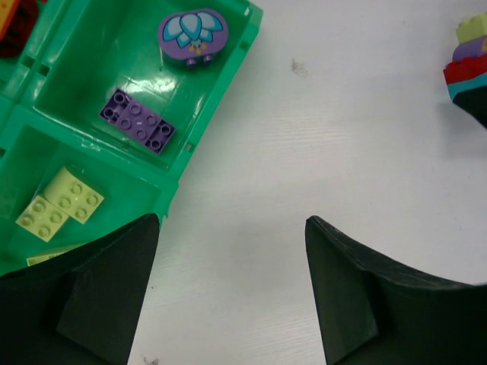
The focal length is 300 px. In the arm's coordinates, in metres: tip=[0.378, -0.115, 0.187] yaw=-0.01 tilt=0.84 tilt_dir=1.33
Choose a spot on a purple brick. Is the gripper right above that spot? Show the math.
Purple brick: at (160, 138)
Spot straight below the gripper: (196, 191)
Error right in the image ≈ -0.035 m
Error up in the image ≈ 0.053 m
Image right, in the arm's axes = (cos(yaw), sin(yaw)) = (cos(-0.01), sin(-0.01)) = (1.000, -0.010)
Image up, in the arm's axes = (-sin(yaw), cos(yaw)) = (0.010, 1.000)
Move = error right × image right + error up × image up = -0.035 × (1.000, -0.010) + 0.053 × (0.010, 1.000) = (-0.034, 0.053) m
Goal = tip + move = (0.378, -0.115) + (-0.034, 0.053) = (0.344, -0.062) m
Distance to move = √((-0.034)² + 0.053²) = 0.063 m
Lined up (within 0.02 m)? 0.063 ≥ 0.02, so no
